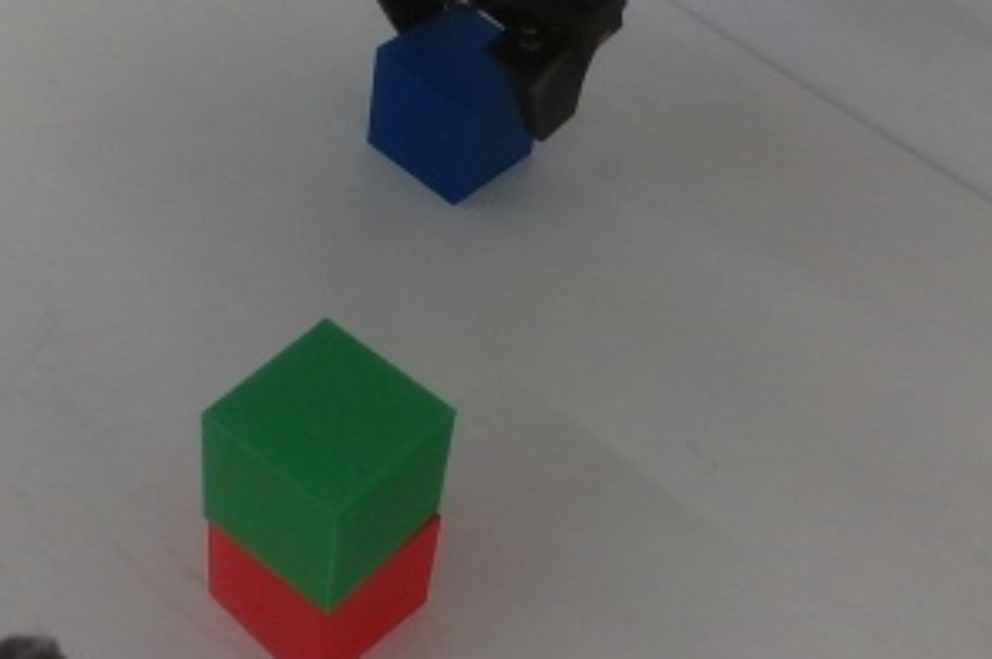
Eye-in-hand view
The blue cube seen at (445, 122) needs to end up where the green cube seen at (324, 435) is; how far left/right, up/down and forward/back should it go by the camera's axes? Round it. Left: 0.03 meters / down: 0.11 meters / back: 0.18 meters.
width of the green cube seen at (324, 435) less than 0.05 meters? No.
